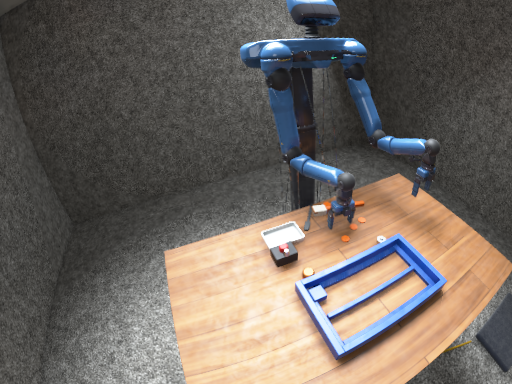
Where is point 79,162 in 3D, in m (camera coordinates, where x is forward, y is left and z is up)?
(2.297, 1.967, 0.329)

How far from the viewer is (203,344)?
70.2 centimetres

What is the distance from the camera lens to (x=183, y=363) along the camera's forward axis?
0.65 metres

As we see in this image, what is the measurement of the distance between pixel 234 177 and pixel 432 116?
2.54 metres

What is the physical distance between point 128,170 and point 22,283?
167.4 centimetres

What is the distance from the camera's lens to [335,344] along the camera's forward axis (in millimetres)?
609

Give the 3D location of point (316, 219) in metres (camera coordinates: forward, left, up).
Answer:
(1.145, -0.283, -0.129)

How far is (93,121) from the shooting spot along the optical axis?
215.5cm

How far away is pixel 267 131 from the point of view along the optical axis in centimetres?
294.4

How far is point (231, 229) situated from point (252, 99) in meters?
1.44

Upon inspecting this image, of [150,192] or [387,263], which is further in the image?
[150,192]

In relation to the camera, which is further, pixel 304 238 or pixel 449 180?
pixel 449 180

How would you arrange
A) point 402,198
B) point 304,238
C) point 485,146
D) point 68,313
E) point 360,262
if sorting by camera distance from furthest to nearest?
point 485,146
point 68,313
point 402,198
point 304,238
point 360,262

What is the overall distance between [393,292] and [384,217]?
1.387 feet

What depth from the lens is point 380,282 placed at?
2.667 ft

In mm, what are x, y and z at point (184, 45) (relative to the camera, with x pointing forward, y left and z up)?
(2116, 707, 1449)

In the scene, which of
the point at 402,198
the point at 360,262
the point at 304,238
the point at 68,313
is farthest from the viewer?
the point at 68,313

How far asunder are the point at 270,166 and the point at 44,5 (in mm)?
3300

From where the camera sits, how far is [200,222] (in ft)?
8.04

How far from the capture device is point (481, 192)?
190.6 cm

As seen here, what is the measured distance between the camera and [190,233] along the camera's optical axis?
2331 mm

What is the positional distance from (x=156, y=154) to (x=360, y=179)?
2353 mm

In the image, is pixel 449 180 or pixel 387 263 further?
pixel 449 180
